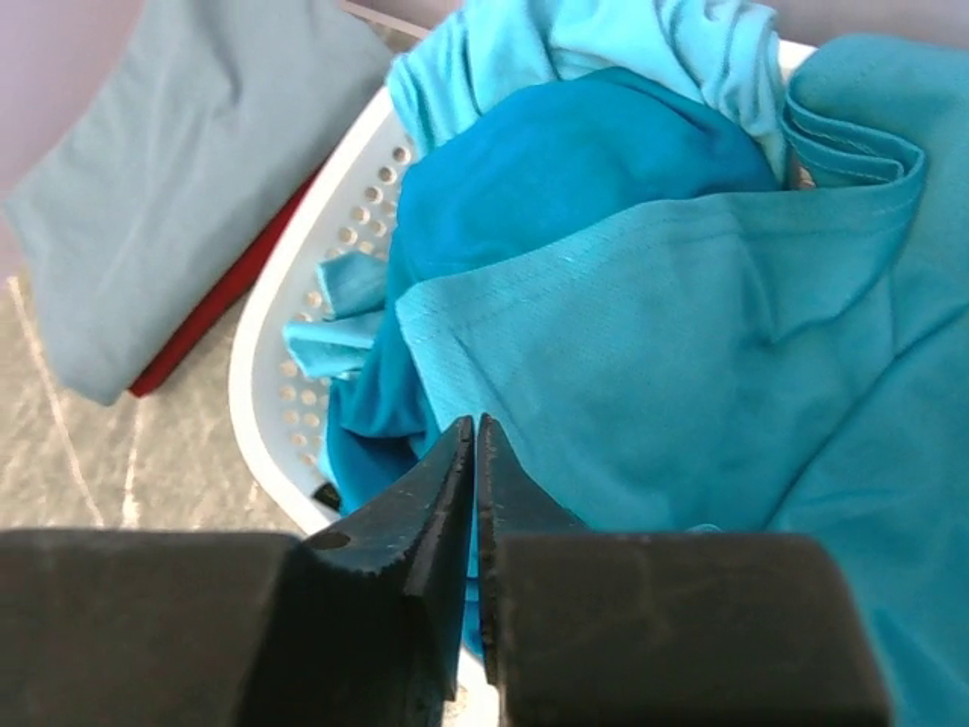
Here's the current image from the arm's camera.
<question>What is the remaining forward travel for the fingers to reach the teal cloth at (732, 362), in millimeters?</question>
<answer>50 millimeters</answer>
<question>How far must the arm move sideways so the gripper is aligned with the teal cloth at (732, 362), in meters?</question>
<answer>right: 0.09 meters</answer>
